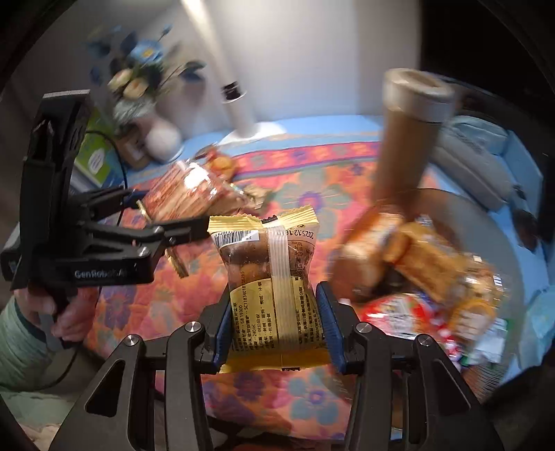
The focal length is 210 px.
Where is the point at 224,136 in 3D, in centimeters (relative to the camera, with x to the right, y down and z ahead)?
(-12.9, -23.8, 48.6)

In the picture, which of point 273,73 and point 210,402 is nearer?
point 210,402

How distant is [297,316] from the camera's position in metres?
0.096

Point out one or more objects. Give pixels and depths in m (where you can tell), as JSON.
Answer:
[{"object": "yellow-wrapped cake", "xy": [274, 288], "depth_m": 0.099}, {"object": "green box", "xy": [94, 152]}, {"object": "tall brown tumbler", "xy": [406, 138], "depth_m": 0.165}, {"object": "grey pouch", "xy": [475, 162]}, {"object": "round tray", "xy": [513, 264]}]

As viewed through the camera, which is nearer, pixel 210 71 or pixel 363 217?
pixel 363 217

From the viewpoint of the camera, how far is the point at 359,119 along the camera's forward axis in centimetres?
41.3

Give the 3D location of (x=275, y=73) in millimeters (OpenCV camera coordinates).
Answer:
(-1, -333, 357)

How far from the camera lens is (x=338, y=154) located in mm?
349

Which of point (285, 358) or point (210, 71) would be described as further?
point (210, 71)

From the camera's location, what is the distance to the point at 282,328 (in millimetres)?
94

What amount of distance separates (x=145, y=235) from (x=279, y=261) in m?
0.085

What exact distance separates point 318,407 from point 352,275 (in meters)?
0.163

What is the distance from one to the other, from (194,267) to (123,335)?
0.646 feet

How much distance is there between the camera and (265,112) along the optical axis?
0.449m

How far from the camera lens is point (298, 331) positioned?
0.094 meters

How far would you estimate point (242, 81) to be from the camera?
0.377 meters

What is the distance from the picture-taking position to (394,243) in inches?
6.81

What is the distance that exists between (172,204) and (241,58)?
37.9 cm
